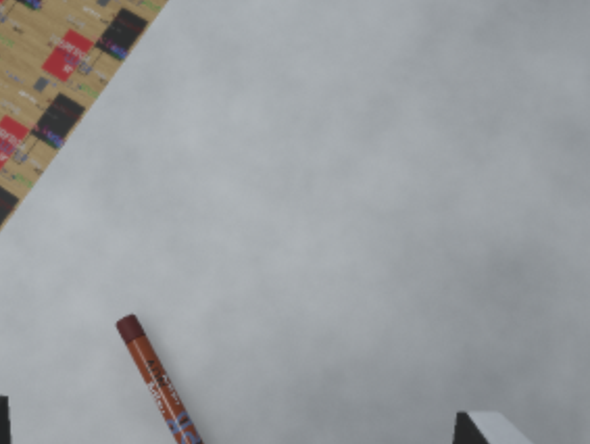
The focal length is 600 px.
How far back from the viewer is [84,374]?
1.084 feet

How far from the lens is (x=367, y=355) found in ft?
1.130

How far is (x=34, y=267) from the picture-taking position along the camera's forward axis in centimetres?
34.4

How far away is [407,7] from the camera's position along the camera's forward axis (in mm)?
404

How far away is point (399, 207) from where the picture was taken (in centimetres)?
36.9

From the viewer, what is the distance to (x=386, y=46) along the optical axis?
396 mm

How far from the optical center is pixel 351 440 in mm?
331

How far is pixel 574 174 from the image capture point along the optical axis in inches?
14.98
